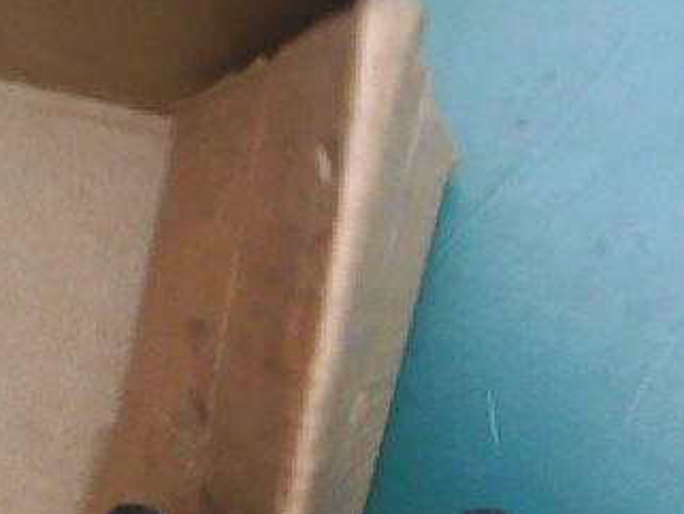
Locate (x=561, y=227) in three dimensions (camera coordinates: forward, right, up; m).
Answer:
(0.208, 0.043, 0.006)

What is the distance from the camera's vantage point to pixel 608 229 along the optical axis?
0.680ft

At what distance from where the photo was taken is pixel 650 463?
20.2 centimetres

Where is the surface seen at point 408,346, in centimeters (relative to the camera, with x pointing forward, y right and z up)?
(21.0, 1.3, -1.8)

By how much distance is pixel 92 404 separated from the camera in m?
0.211

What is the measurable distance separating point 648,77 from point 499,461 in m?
0.080

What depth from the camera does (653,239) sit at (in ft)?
0.676

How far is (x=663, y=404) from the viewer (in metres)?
0.203

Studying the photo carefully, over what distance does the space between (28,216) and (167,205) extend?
0.032m

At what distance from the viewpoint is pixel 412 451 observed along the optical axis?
0.207 meters

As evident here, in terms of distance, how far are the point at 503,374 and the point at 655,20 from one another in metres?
0.074

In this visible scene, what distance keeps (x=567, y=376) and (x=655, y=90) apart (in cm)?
5.8

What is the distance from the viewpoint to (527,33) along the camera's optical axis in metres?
0.212

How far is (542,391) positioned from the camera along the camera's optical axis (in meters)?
0.206

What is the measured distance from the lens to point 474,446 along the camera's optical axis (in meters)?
0.206

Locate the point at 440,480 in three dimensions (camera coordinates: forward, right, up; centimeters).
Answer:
(20.6, 1.9, -4.4)

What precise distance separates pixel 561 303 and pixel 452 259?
0.074 ft
